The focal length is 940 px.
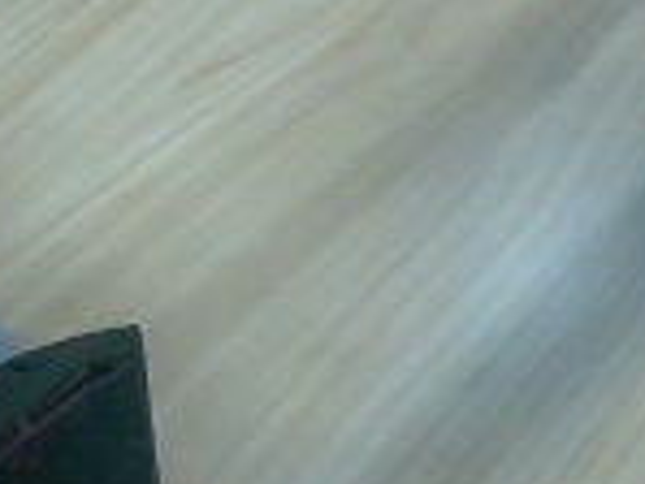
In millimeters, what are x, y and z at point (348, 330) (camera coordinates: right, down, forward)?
(7, 23, 245)

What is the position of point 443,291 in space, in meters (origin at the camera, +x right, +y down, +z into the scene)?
(0.032, 0.013, 0.245)

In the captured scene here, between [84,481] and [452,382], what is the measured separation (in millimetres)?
162

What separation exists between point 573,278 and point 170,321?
4.18 inches

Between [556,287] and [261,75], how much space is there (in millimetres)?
119

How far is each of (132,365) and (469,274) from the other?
17.2cm

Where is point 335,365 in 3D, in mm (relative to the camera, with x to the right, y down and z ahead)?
(4, 31, 240)

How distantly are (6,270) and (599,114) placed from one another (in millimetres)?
171

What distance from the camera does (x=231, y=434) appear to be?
236mm

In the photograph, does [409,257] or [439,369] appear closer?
[439,369]

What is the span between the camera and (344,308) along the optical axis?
0.816 feet

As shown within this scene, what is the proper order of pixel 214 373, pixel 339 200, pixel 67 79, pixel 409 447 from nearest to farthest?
pixel 409 447, pixel 214 373, pixel 339 200, pixel 67 79

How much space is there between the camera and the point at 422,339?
239mm

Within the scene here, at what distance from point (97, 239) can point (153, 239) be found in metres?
0.016

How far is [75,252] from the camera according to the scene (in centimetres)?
27.9

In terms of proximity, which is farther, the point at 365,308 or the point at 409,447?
the point at 365,308

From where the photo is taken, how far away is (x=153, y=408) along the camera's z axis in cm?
24.5

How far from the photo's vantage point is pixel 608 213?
247 millimetres

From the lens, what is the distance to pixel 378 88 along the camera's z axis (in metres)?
0.290

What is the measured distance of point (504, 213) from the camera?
25.5cm

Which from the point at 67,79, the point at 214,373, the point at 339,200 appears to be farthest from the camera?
the point at 67,79

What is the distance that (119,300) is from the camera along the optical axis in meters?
0.266

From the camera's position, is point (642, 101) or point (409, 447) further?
point (642, 101)
